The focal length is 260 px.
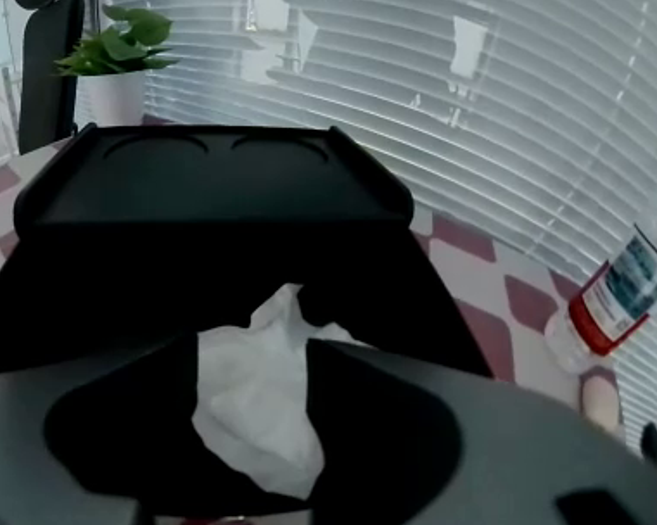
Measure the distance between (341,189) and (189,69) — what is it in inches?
16.72

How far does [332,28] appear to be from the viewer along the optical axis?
0.850ft

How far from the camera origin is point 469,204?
1.147 ft

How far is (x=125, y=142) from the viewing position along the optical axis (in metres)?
0.160

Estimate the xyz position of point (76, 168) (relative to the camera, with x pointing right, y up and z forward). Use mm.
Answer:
(-178, 63, 124)

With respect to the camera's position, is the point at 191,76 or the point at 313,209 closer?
the point at 313,209

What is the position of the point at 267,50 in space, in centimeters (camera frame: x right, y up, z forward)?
(-7.4, 30.9, 29.9)

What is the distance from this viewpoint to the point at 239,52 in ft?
1.016

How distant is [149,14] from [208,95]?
0.575 feet

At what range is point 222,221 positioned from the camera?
123 mm

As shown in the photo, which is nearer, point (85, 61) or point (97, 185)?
point (97, 185)

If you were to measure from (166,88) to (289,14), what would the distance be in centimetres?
31.5

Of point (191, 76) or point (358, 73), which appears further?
point (191, 76)

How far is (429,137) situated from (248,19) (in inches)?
12.32

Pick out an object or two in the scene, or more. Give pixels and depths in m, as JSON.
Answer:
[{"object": "headrest desk chair", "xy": [40, 68], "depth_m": 0.229}, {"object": "potted plant", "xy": [114, 44], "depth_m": 0.184}]

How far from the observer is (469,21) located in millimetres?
215

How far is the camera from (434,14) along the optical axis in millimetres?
220

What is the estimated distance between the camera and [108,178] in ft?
0.418
